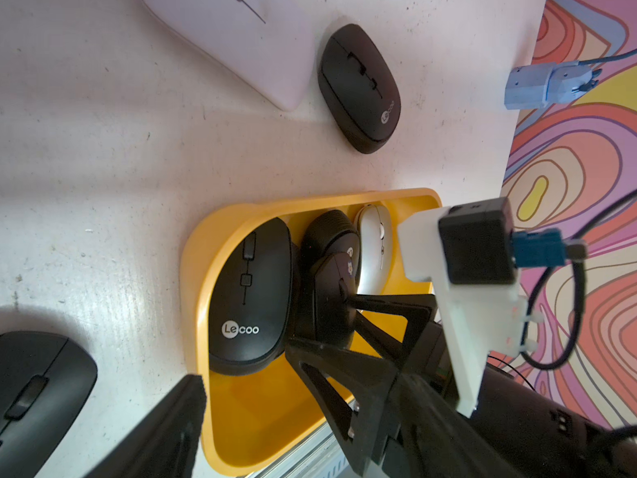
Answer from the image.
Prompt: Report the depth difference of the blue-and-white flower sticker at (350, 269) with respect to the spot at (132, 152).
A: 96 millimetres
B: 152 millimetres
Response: A

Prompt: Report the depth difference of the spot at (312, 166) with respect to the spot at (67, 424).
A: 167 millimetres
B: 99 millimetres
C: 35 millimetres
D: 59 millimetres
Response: B

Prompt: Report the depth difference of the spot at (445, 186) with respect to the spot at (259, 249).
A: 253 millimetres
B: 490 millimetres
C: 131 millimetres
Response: A

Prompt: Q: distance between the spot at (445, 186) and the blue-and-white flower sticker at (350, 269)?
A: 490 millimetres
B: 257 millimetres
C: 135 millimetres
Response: B

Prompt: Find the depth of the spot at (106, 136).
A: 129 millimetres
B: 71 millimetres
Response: A

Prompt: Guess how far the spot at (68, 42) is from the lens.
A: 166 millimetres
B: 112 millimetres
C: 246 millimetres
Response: B

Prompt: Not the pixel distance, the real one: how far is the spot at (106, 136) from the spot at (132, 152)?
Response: 13 millimetres

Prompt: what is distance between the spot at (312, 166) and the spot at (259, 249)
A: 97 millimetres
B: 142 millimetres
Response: A

